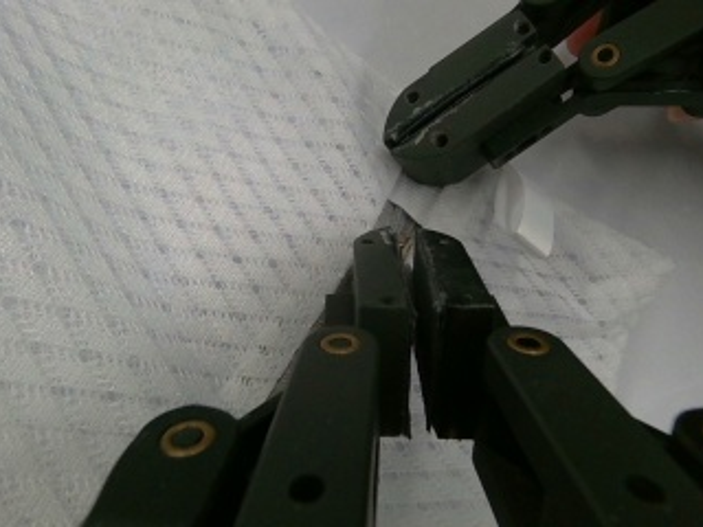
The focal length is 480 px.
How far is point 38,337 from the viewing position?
3.40 inches

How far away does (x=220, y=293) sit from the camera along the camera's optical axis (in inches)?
3.98

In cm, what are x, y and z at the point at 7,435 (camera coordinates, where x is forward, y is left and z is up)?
(8.0, 5.8, -2.9)

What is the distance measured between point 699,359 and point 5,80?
0.206m

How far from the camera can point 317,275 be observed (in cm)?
11.1

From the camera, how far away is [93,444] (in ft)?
0.277

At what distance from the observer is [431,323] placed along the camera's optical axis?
0.078 metres

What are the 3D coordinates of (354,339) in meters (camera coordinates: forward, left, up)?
(0.073, -0.001, -0.012)

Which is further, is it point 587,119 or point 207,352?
point 587,119

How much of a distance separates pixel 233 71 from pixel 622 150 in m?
0.139

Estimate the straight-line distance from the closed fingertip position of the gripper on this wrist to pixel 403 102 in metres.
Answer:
0.041

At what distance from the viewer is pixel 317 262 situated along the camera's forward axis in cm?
11.2

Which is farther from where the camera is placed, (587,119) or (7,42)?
(587,119)

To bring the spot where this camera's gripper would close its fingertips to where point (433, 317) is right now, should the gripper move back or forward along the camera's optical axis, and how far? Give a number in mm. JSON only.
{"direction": "back", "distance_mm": 35}

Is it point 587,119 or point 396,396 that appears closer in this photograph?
point 396,396

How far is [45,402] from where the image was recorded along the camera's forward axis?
8.4 centimetres

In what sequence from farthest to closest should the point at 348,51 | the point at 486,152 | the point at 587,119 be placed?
the point at 587,119 → the point at 348,51 → the point at 486,152

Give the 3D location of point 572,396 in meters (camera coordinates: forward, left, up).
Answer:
(0.060, -0.028, -0.017)

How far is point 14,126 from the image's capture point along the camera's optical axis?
0.314 ft

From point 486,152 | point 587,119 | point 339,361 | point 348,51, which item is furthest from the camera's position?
point 587,119

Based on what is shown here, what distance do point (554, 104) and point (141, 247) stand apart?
95 millimetres

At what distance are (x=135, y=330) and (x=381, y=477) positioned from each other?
0.194 ft

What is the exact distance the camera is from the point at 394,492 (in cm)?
10.2

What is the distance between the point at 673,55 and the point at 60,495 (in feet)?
0.468

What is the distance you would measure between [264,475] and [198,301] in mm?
56

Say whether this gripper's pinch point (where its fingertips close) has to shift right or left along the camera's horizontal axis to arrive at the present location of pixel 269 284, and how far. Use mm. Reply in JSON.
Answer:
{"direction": "left", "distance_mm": 29}

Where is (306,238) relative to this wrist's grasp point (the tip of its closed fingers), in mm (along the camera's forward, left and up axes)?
(1, 22, 8)
